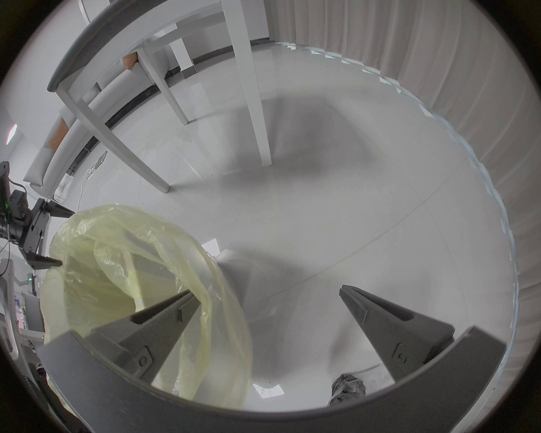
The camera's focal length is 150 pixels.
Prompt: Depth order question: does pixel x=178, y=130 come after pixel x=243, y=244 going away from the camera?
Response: yes

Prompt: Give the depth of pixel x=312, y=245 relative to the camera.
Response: around 11.5 in

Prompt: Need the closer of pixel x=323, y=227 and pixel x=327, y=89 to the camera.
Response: pixel x=323, y=227

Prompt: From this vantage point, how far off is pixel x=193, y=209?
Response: around 14.3 in

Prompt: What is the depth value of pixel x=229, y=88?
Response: around 24.7 in

